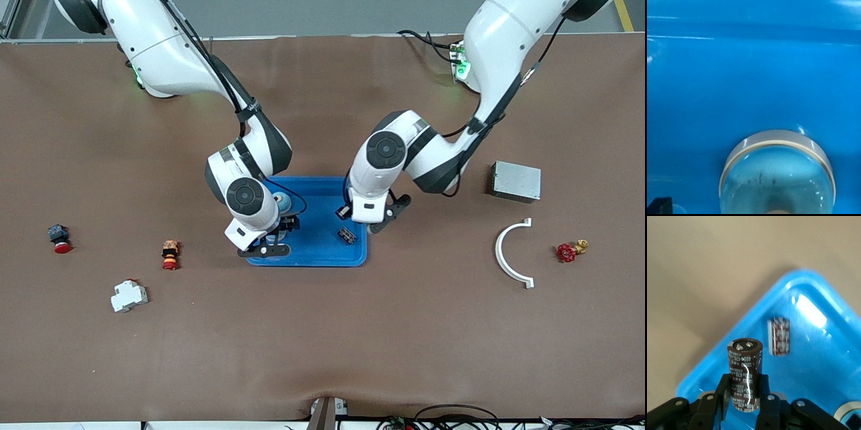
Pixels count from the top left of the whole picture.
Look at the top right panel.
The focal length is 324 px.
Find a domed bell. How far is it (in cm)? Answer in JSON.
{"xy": [777, 191], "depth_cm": 15.1}
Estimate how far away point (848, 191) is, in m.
0.19
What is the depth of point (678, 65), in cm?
17.0
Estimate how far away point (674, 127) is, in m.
0.18
